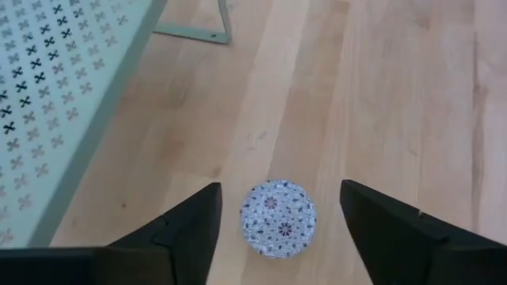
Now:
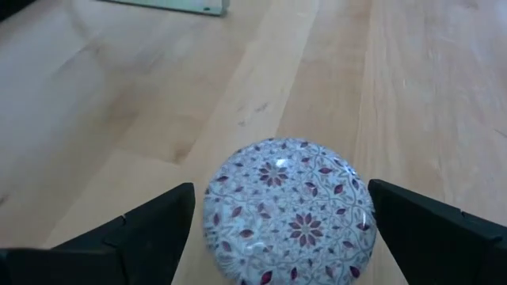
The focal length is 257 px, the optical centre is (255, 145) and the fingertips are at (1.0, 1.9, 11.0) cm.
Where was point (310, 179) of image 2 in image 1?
[287, 205]
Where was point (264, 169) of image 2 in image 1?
[266, 201]
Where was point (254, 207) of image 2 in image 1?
[263, 219]
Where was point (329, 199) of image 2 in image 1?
[295, 214]
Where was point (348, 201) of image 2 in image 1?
[304, 215]
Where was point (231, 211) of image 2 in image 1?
[253, 222]
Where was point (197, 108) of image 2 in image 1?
[221, 137]
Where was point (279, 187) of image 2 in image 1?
[273, 210]
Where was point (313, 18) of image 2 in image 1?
[298, 43]
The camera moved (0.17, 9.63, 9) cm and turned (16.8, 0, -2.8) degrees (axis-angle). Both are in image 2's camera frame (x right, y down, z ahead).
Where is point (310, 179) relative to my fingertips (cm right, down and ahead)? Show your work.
In image 1: (287, 205)
Lens distortion: small
Corrected for the turn = (287, 205) rotated by (-16.8, 0, 2.8) degrees = (286, 295)
Parallax in y = 295 - 179 = 116 px
Pixels from centre = 295 - 145 = 150 px
Depth = (focal length * move down - pixels from centre * move ahead) / parallax = (257 * 9.63 - 150 * 9) / 116 = (2474.91 - 1350) / 116 = 1124.91 / 116 = 9.7 cm
Right of the camera = (x - centre x) * depth / focal length = (310 - 255) * 9.7 / 257 = 2.1 cm
Down from the camera = (y - centre y) * depth / focal length = (179 - 145) * 9.7 / 257 = 1.3 cm
From the fingertips = (right, down, depth) - fingertips = (2.1, 1.3, 9.7) - (1.0, 1.9, 11.0) = (1.1, -0.6, -1.3) cm
Between the fingers? maybe
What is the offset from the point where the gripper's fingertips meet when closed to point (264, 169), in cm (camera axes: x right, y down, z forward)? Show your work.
In image 1: (266, 201)
Lens distortion: small
Corrected for the turn = (266, 201) rotated by (-16.8, 0, 2.8) degrees = (262, 289)
Parallax in y = 289 - 169 = 120 px
Pixels from centre = 289 - 145 = 144 px
Depth = (focal length * move down - pixels from centre * move ahead) / parallax = (257 * 9.63 - 144 * 9) / 120 = (2474.91 - 1296) / 120 = 1178.91 / 120 = 9.8 cm
Right of the camera = (x - centre x) * depth / focal length = (264 - 255) * 9.8 / 257 = 0.3 cm
Down from the camera = (y - centre y) * depth / focal length = (169 - 145) * 9.8 / 257 = 0.9 cm
From the fingertips = (right, down, depth) - fingertips = (0.3, 0.9, 9.8) - (1.0, 1.9, 11.0) = (-0.7, -1.0, -1.2) cm
Between the fingers? maybe
